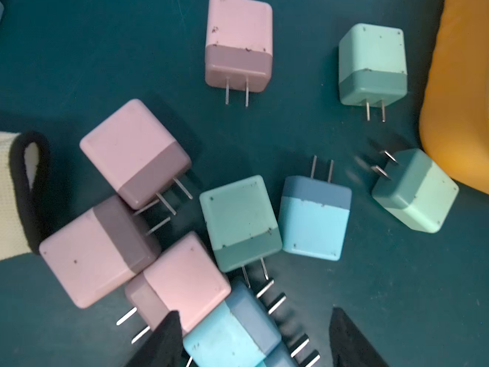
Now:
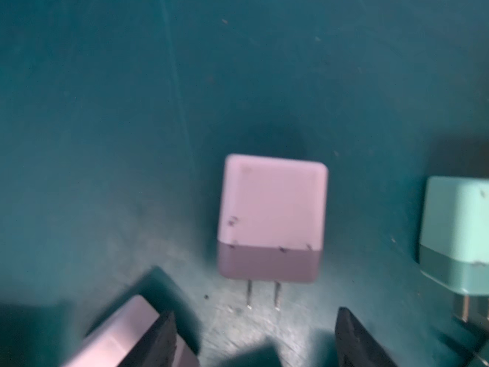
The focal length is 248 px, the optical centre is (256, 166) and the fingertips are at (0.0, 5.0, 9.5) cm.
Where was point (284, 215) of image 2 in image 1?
[247, 29]
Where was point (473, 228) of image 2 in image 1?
[361, 49]
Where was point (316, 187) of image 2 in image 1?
[266, 15]
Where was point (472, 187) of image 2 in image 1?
[358, 26]
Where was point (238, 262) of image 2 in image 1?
[219, 56]
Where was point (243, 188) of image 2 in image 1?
[221, 10]
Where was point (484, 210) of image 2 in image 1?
[366, 38]
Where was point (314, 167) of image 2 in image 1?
[264, 4]
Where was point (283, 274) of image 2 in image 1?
[249, 68]
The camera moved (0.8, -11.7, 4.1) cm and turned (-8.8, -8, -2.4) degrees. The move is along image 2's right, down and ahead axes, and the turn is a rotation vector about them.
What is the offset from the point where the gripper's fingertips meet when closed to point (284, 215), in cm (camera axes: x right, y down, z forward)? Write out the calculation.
Match in image 1: (247, 29)
Lens distortion: small, but non-square pixels can throw off triangulation
Depth ~ 9.6 cm
Right of the camera = (x - centre x) * depth / focal length = (284 - 256) * 9.6 / 248 = 1.1 cm
Down from the camera = (y - centre y) * depth / focal length = (215 - 166) * 9.6 / 248 = 1.9 cm
From the fingertips = (right, down, depth) - fingertips = (1.1, 1.9, 9.6) - (0.0, 5.0, 9.5) = (1.1, -3.1, 0.1) cm
Between the fingers? no
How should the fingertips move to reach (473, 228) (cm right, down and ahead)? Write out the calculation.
Match in image 1: (361, 49)
Lens distortion: small, but non-square pixels can throw off triangulation
Depth ~ 10.0 cm
Right of the camera ~ 8.8 cm
Down from the camera ~ 2.3 cm
From the fingertips = (right, down, depth) - fingertips = (8.8, 2.3, 10.0) - (0.0, 5.0, 9.5) = (8.8, -2.7, 0.5) cm
Between the fingers? no
